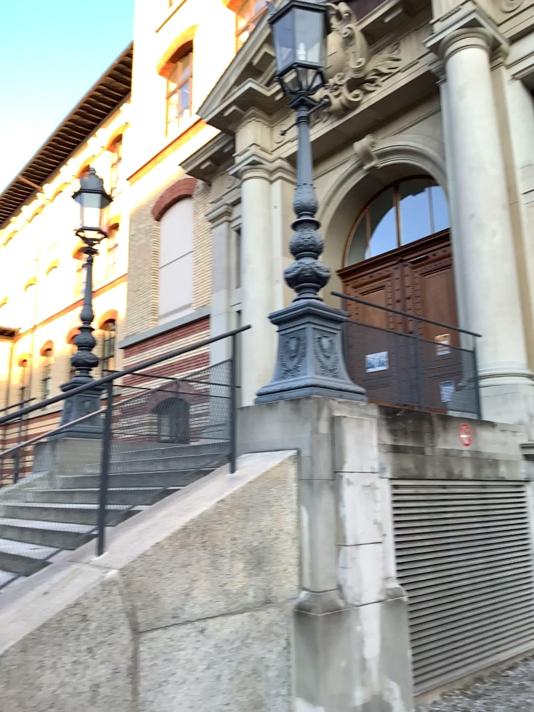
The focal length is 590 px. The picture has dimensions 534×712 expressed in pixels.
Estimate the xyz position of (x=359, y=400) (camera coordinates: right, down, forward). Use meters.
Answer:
(0.68, 0.38, 4.33)

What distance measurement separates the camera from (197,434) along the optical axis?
155 inches

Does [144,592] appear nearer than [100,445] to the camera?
Yes

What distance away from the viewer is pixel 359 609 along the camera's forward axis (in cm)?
380

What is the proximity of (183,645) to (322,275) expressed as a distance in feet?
9.38

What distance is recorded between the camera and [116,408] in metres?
3.50

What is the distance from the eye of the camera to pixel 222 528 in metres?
3.52

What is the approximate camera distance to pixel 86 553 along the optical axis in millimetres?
3182

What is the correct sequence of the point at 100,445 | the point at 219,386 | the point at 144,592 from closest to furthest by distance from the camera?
1. the point at 144,592
2. the point at 100,445
3. the point at 219,386

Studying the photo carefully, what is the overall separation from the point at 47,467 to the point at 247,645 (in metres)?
1.58

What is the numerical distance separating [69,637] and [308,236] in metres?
3.34

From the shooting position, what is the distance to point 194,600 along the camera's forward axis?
3.30 m

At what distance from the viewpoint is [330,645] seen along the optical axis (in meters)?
3.62

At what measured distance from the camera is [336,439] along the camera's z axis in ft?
13.2

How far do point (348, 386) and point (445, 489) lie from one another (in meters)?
1.34

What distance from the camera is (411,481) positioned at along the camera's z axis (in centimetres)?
463

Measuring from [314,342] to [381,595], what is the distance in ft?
6.01

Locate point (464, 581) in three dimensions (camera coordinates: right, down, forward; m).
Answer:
(1.66, 1.95, 4.94)

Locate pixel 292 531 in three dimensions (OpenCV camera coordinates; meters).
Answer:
(0.17, 1.20, 3.86)

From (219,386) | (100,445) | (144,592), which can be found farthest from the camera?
(219,386)

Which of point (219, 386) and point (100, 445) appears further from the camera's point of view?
point (219, 386)

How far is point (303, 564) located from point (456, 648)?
1862 mm
